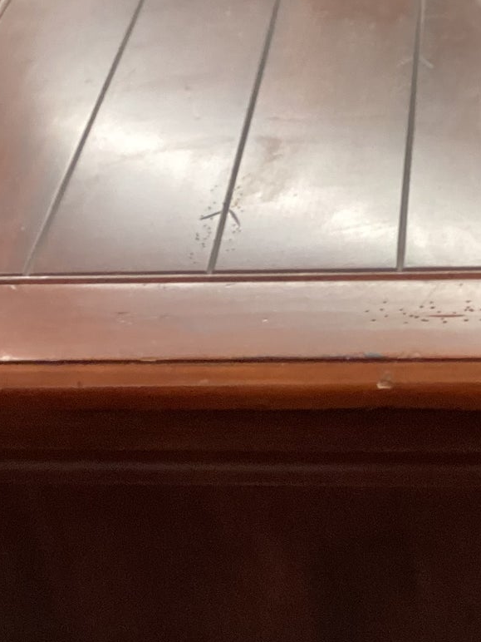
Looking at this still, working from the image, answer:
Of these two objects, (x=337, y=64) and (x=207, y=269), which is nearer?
(x=207, y=269)

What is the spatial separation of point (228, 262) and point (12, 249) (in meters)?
0.12

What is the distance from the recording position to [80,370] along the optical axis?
0.66 metres

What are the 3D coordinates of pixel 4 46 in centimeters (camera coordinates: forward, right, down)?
(96, -16, -18)

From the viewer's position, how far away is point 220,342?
0.66m

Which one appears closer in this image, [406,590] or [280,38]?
[406,590]

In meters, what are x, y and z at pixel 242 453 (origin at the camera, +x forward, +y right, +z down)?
(0.70, 0.00, 0.07)

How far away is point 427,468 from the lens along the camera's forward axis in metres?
0.69

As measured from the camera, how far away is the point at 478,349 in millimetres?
638

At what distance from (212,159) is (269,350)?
190 millimetres

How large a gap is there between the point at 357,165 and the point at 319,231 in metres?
0.07

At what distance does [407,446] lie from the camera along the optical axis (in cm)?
68

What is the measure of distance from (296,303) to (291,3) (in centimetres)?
35

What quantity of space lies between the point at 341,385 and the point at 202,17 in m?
0.41

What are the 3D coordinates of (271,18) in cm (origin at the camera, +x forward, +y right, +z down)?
(95, 2, -20)

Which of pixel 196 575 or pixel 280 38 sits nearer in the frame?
pixel 196 575

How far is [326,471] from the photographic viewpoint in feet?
2.31

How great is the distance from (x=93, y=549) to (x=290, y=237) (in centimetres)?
20

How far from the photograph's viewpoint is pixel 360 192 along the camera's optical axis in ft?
2.51

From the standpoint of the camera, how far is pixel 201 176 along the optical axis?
795mm

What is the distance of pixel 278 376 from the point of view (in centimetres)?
64
